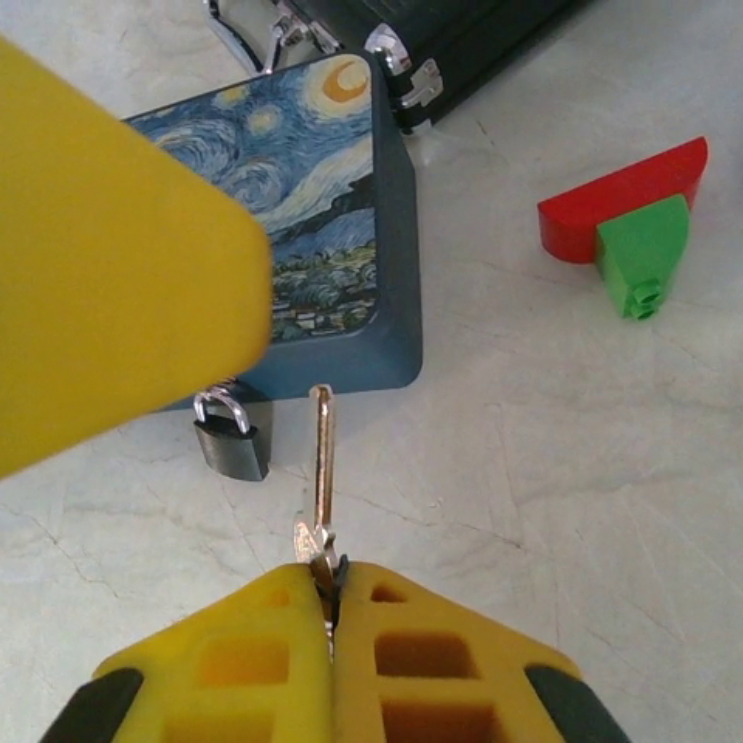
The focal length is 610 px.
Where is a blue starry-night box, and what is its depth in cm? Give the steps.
Position in the image: (302, 143)
Edge pixels: (248, 81), (353, 390)
Apparent size = √((353 - 248)² + (390 - 81)²) = 326 px
True size ≈ 14.3 cm
Depth = focal length · true size / apparent size = 610 · 14.3 / 326 = 26.8 cm
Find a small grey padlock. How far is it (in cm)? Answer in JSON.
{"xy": [229, 441], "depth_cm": 27.0}
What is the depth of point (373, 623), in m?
0.072
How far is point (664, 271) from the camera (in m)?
0.219
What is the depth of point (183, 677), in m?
0.062
